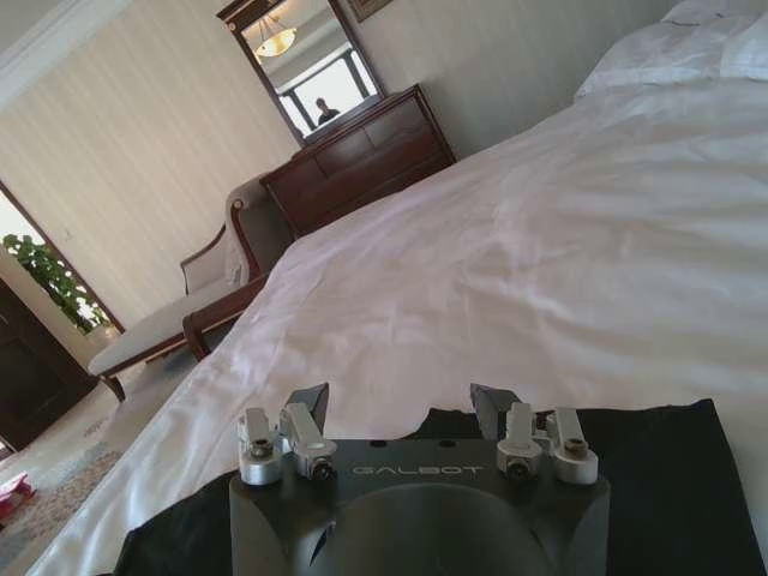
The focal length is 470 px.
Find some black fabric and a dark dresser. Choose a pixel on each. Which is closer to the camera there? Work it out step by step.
Black fabric: at (678, 507), depth: about 24.9 cm
Dark dresser: at (390, 147), depth: about 286.3 cm
Depths: 24.9 < 286.3
Answer: black fabric
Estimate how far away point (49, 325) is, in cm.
458.8
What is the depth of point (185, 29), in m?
3.16
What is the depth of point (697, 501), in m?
0.25
